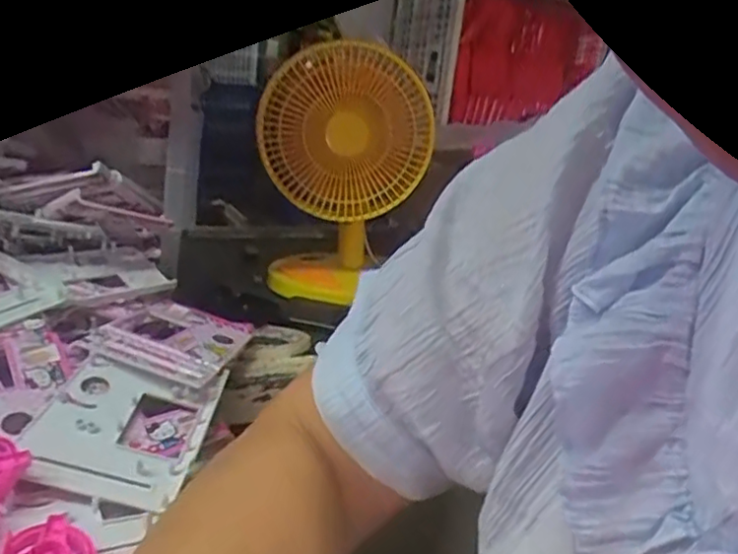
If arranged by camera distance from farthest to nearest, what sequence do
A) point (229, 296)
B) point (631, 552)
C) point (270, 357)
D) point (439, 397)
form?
point (229, 296)
point (270, 357)
point (439, 397)
point (631, 552)

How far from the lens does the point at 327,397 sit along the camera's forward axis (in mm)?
303

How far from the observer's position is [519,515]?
0.848 ft

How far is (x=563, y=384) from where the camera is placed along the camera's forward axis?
220 mm

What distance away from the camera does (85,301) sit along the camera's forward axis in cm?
62.9

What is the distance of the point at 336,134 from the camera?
2.621 ft

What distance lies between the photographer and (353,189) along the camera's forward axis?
32.13 inches

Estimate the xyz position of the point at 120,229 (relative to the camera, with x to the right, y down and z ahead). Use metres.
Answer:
(-0.263, -0.051, 0.686)

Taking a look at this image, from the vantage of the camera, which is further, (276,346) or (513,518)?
(276,346)

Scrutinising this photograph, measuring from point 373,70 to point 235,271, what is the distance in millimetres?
351

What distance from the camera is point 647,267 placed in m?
0.219

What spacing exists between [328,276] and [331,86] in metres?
0.264

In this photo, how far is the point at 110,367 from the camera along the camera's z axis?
52.4 cm

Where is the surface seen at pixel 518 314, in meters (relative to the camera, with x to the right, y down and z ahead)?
(0.058, 0.015, 0.251)

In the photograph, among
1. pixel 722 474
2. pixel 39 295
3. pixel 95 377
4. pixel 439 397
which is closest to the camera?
pixel 722 474

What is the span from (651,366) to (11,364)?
0.494 metres

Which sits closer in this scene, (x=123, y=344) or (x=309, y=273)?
(x=123, y=344)

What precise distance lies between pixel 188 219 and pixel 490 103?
1.717 m

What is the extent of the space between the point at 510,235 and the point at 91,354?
39.4 centimetres

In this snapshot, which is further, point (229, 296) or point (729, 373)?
point (229, 296)

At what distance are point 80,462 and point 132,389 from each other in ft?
0.266

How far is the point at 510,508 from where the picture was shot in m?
0.262

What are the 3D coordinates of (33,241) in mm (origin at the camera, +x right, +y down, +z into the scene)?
(-358, -38, 692)
